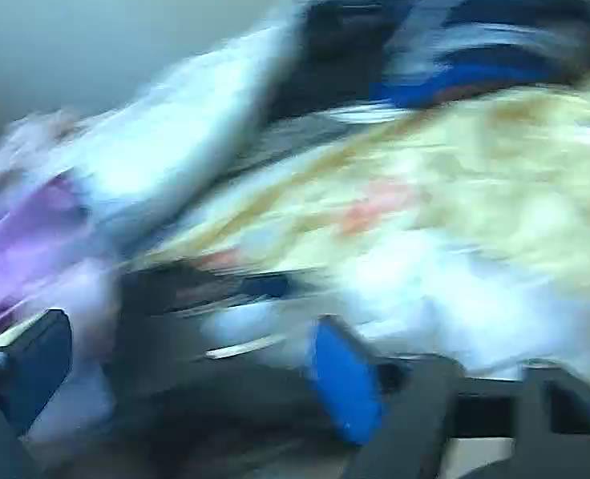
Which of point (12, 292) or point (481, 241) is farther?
point (12, 292)

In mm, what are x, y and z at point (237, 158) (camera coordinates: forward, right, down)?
(953, -92, -131)

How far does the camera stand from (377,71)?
924 millimetres

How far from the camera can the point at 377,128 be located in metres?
0.812

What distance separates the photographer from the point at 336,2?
3.185ft

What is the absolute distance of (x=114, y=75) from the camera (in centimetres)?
200.5

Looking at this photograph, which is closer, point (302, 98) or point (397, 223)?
point (397, 223)

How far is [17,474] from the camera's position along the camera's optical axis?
0.060 meters

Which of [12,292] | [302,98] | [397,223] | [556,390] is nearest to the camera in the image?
[556,390]

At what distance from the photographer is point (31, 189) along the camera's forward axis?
94.7cm

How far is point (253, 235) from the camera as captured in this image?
678mm

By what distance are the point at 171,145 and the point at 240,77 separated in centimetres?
18.2

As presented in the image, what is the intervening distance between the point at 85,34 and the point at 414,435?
6.992 ft

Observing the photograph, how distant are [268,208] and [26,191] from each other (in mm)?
478

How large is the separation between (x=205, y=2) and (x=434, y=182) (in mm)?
1618

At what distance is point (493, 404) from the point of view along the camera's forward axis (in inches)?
3.43

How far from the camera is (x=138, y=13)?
1.925 meters

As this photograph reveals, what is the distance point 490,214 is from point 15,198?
77.3cm

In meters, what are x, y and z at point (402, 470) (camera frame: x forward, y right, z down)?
(0.068, 0.014, 0.028)

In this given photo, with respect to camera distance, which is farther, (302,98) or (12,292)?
(302,98)

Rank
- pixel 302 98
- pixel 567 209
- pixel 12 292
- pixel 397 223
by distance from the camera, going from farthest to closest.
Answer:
pixel 302 98 → pixel 12 292 → pixel 397 223 → pixel 567 209

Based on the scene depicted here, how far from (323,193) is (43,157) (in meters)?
0.676

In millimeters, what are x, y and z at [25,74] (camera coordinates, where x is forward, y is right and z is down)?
(1950, -972, -599)
